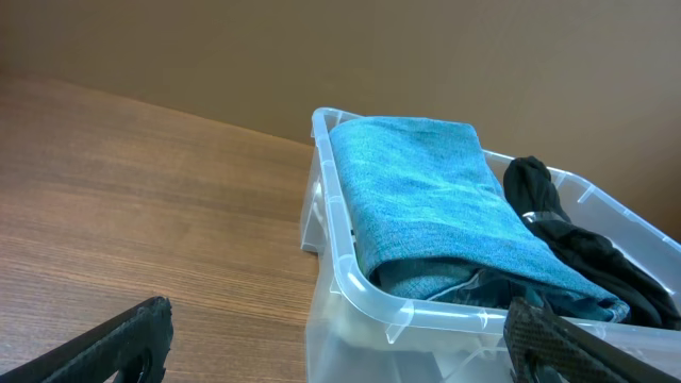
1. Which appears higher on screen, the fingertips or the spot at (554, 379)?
The fingertips
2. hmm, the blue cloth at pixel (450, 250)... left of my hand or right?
Right
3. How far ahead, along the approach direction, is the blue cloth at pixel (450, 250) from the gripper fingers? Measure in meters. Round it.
Around 0.10m
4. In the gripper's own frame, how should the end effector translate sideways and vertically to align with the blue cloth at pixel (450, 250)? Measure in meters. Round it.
0.07m to the right, 0.05m down
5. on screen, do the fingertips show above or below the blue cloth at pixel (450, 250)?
Below
